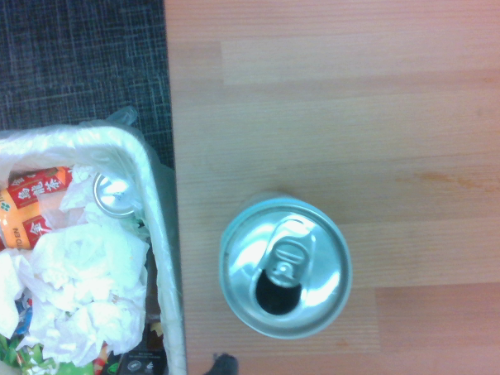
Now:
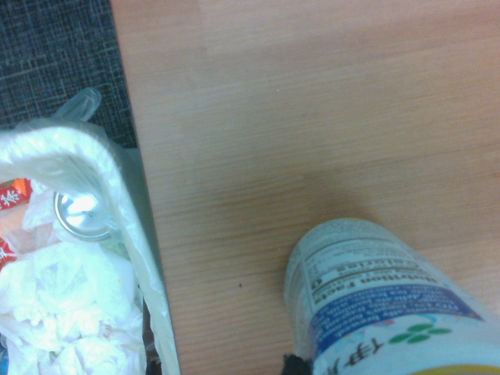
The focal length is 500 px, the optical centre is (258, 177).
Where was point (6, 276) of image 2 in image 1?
[43, 243]
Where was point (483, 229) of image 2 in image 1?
[388, 214]
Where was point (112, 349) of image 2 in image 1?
[118, 312]
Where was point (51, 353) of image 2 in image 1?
[66, 313]
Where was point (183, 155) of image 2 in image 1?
[200, 145]
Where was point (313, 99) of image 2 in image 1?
[287, 119]
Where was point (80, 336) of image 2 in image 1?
[92, 300]
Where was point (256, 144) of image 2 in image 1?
[248, 143]
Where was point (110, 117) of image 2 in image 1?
hidden
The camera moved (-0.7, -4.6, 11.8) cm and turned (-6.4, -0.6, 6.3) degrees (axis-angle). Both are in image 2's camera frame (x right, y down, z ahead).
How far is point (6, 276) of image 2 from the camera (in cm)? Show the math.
Same point in image 1: (43, 243)
Lens distortion: small
With the camera's turn undone = (43, 243) rotated by (6.4, 0.6, -6.3) degrees = (57, 209)
Parallax in y = 209 - 276 = -67 px
Pixels from centre = 209 - 177 = 32 px
Depth = (focal length * move down - pixels from centre * move ahead) / parallax = (500 * (-4.6) - 32 * 11.8) / (-67) = (-2300 - 377.6) / (-67) = -2677.6 / (-67) = 40.0 cm
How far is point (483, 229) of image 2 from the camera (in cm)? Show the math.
Same point in image 1: (388, 214)
Lens distortion: small
With the camera's turn undone = (388, 214) rotated by (6.4, 0.6, -6.3) degrees = (394, 143)
Parallax in x = 394 - 483 = -89 px
Pixels from centre = 394 - 258 = 136 px
Depth = (focal length * move right - pixels from centre * move ahead) / parallax = (500 * (-0.7) - 136 * 11.8) / (-89) = (-350 - 1604.8) / (-89) = -1954.8 / (-89) = 22.0 cm
